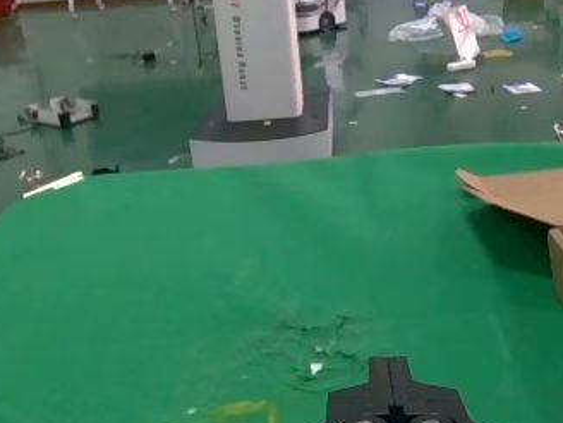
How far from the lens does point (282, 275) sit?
1.871ft

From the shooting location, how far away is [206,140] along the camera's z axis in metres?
2.337

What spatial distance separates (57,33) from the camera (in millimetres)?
5711

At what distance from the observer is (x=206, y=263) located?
60.2cm

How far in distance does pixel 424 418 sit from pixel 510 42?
435.9cm

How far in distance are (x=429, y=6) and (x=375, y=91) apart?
2099 millimetres

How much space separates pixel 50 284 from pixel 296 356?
0.244 meters

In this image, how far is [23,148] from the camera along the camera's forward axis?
330.0 centimetres

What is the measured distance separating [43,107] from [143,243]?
3.232m

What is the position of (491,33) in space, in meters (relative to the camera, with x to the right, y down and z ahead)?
(1.380, -1.161, 4.226)

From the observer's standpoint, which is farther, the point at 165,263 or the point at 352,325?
the point at 165,263

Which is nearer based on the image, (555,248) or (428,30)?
(555,248)

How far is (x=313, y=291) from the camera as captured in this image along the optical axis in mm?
547

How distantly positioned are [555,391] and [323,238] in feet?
0.847

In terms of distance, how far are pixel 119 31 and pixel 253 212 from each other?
5162 millimetres

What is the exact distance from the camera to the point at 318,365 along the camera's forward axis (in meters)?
0.464

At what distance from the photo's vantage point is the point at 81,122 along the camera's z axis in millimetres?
3593

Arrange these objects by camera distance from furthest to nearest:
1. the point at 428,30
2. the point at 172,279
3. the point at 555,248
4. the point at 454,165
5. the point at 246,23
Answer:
the point at 428,30 > the point at 246,23 > the point at 454,165 > the point at 172,279 > the point at 555,248

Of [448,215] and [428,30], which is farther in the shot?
[428,30]

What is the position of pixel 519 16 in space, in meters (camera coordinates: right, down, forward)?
(1.749, -1.426, 4.700)

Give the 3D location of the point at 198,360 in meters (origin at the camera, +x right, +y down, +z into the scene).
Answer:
(-0.056, 0.101, 0.487)

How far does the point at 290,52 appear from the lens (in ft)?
7.622

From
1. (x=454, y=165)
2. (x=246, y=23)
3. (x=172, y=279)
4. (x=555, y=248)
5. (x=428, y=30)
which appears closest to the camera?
(x=555, y=248)
